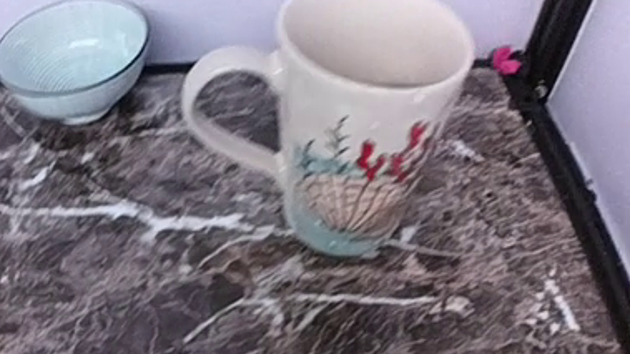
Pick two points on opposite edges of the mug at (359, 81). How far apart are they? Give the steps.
True span ≈ 13.1 cm
Edge pixels: (268, 176), (439, 1)
Span in the image = sqrt((439 - 268)^2 + (176 - 1)^2) = 245 px
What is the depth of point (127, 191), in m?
0.365
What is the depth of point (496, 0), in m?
0.443
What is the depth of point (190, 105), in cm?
26.9
